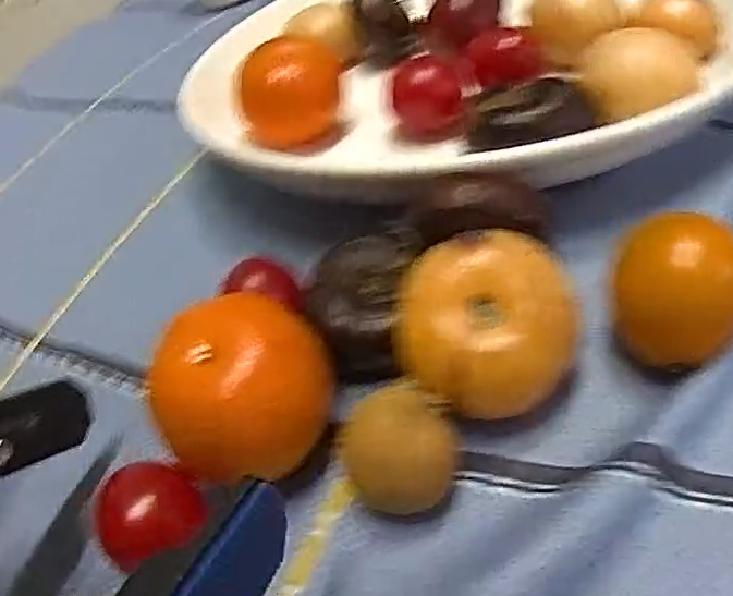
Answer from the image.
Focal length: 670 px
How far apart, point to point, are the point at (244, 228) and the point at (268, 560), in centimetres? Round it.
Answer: 16 centimetres
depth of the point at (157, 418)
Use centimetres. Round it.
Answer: 16 centimetres
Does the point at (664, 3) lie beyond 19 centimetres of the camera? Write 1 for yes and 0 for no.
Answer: 1
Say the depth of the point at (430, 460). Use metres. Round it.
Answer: 0.14 metres
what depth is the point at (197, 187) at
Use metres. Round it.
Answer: 0.29 metres
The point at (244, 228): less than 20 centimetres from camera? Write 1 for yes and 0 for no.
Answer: 0
